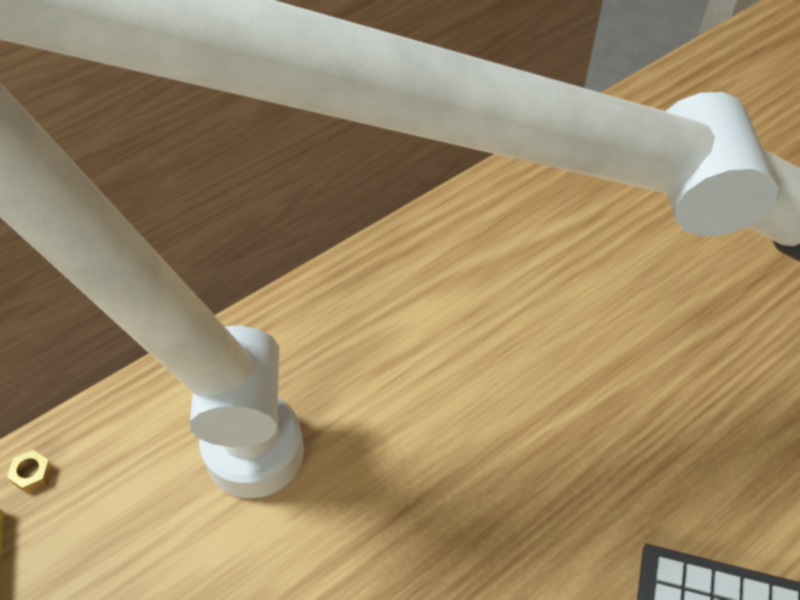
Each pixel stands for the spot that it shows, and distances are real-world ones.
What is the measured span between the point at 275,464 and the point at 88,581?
15.1cm

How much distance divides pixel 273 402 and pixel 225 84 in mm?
251

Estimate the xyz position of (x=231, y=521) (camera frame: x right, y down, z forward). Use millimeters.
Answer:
(-122, 160, 646)

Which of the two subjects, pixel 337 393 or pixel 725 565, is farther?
pixel 337 393

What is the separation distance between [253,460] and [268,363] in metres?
0.089

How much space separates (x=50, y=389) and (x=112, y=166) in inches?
13.64

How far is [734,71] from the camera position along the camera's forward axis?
936 millimetres

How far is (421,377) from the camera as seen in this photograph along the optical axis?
0.717 meters

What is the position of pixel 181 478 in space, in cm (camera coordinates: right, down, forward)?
(-16.3, 13.3, 66.5)

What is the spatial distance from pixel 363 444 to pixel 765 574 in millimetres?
297

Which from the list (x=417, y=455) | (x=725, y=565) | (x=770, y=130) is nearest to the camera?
(x=725, y=565)

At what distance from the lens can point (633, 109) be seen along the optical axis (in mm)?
468

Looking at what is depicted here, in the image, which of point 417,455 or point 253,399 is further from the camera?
point 417,455

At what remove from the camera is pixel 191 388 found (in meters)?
0.558

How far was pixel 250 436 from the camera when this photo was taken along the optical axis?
1.929 feet

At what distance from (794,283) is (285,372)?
0.443 meters

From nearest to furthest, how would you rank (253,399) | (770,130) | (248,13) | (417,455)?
(248,13) < (253,399) < (417,455) < (770,130)

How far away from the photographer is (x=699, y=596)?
1.961 feet

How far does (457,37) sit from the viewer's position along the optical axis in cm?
120.2

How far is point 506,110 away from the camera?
43.0cm

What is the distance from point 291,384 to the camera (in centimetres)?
71.3

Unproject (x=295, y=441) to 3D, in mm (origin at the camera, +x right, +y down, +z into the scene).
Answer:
(-76, 102, 646)
